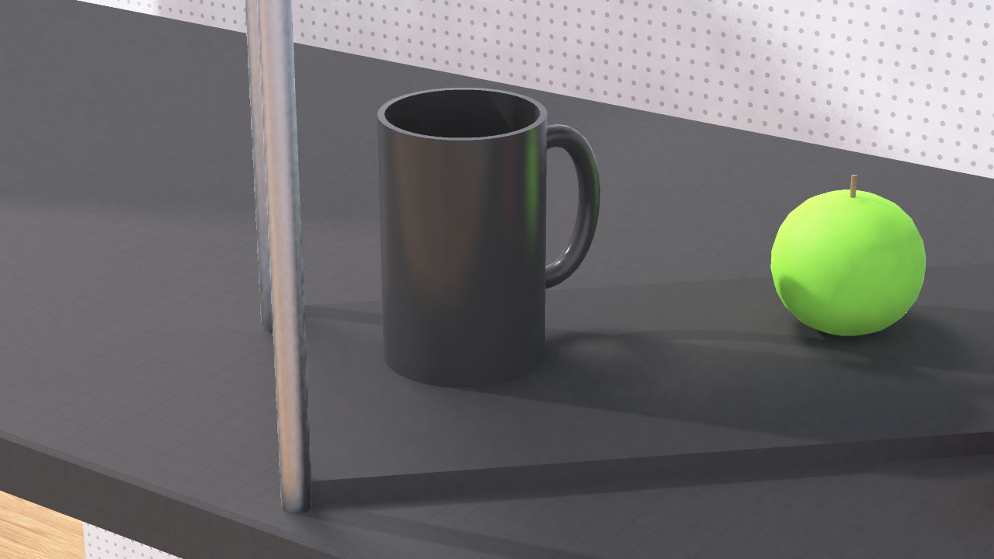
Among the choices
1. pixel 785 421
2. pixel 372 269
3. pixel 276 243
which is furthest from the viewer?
pixel 372 269

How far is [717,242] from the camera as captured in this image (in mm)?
1049

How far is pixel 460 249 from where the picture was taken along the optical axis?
84.0cm

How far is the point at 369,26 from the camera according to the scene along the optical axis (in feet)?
5.239

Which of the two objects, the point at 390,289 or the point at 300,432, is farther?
the point at 390,289

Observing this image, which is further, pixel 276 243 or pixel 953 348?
pixel 953 348

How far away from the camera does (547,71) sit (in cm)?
151.6

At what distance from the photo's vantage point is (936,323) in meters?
0.927

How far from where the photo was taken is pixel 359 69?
1.334 m

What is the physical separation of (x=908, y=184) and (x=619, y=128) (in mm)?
185

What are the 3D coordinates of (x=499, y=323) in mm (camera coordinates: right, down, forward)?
(1, 19, 857)

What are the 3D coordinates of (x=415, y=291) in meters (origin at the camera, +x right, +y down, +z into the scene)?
(-0.034, 0.005, 0.854)

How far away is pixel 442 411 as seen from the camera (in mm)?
844

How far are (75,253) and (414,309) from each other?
0.255 meters

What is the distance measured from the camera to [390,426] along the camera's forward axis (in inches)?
32.73

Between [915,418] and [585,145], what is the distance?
18.6 centimetres

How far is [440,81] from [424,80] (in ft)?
0.037
